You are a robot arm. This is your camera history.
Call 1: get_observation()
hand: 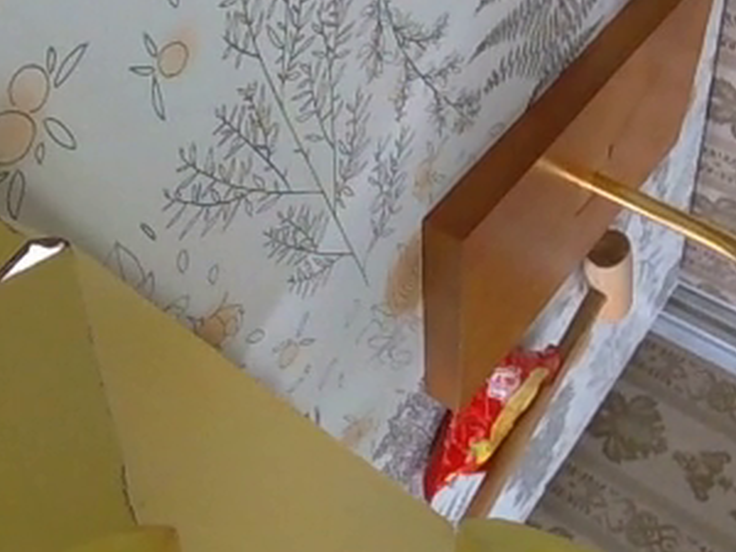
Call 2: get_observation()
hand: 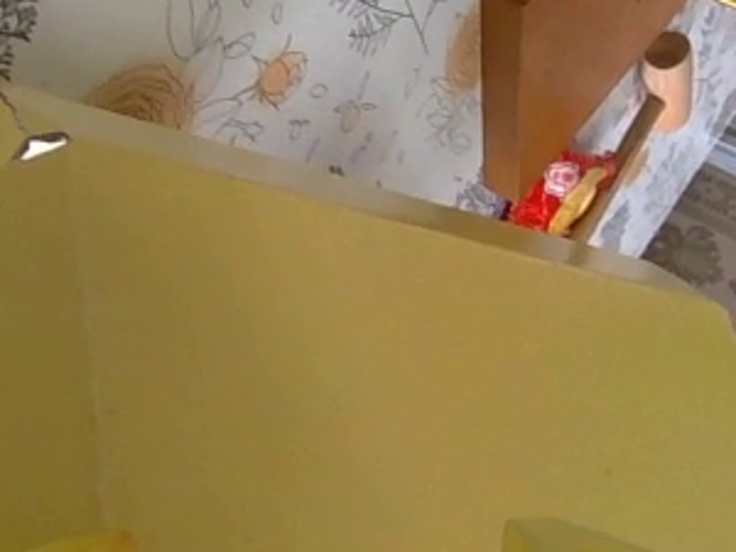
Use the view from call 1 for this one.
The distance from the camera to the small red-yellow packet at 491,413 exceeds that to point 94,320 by 0.350 metres.
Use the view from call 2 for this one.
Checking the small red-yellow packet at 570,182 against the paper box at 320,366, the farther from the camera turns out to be the small red-yellow packet.
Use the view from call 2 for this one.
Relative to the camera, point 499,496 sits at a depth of 0.156 metres.
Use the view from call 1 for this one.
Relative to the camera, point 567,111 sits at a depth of 0.378 metres.
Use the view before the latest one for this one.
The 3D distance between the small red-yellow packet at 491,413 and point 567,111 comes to 0.161 metres.
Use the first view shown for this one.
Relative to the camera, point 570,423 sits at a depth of 0.754 metres.
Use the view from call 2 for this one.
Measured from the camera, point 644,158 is 0.657 metres away.
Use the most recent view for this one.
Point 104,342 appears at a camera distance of 0.112 metres.
